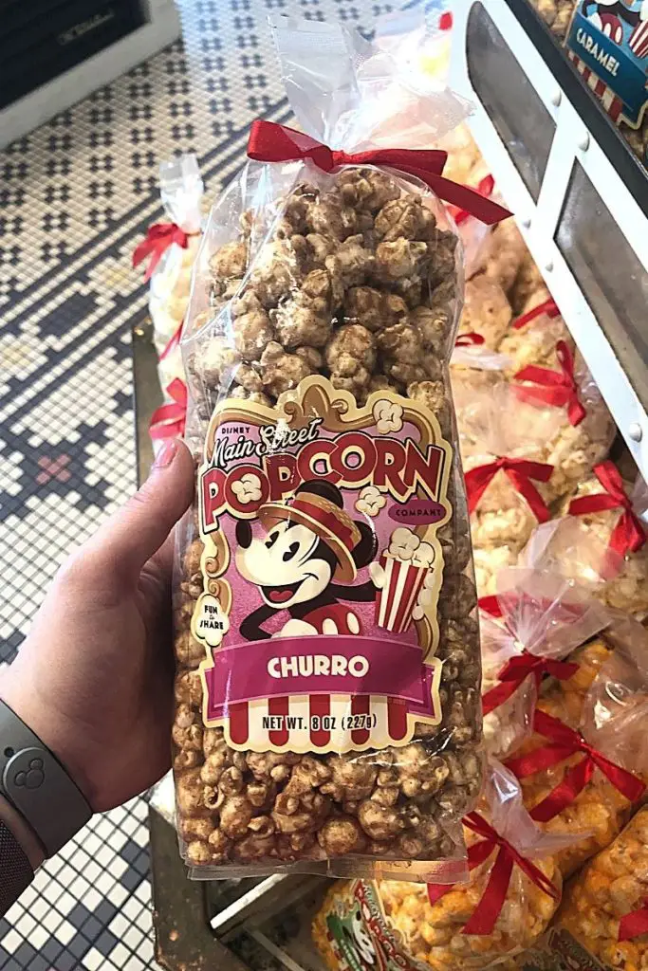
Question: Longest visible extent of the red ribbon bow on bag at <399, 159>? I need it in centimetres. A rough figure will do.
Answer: I'd say 11 centimetres.

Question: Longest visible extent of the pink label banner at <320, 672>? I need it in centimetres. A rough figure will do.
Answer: I'd say 8 centimetres.

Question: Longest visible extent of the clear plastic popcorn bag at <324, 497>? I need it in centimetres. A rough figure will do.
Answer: I'd say 31 centimetres.

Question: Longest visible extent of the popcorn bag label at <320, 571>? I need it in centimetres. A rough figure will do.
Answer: I'd say 14 centimetres.

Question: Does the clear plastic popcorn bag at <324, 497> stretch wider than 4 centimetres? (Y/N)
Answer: Y.

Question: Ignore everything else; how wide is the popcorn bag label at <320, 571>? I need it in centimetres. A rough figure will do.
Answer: 9 centimetres wide.

